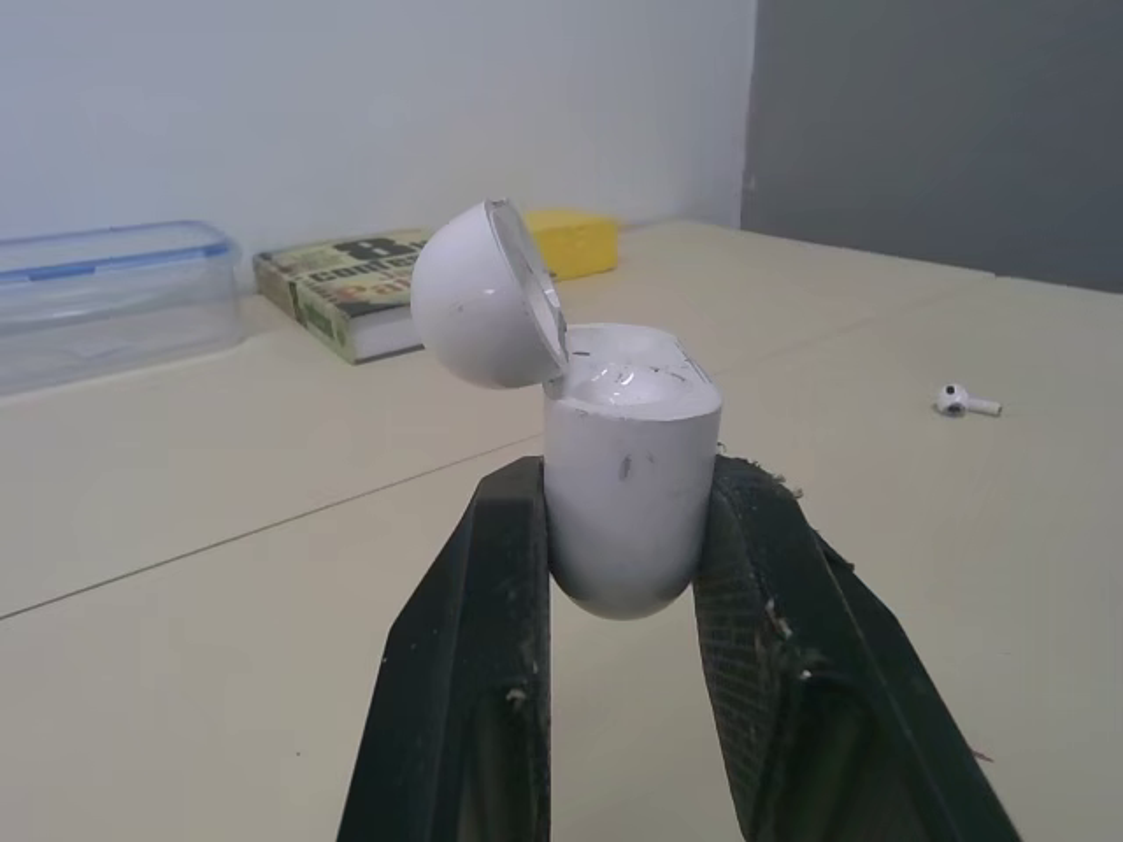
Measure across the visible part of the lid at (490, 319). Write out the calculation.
Real size ≈ 2.0 cm
Edge pixels: (451, 221), (517, 387)
Size in pixels = √((517 − 451)² + (387 − 221)²) = 179 px
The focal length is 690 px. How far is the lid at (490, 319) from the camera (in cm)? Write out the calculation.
Distance from the camera = focal length × real size / size in pixels = 690 × 2.0 / 179 = 7.7 cm
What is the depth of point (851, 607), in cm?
6.5
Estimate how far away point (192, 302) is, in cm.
46.0
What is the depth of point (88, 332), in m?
0.431
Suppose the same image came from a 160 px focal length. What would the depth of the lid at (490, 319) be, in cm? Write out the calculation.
Distance from the camera = focal length × real size / size in pixels = 160 × 2.0 / 179 = 1.8 cm
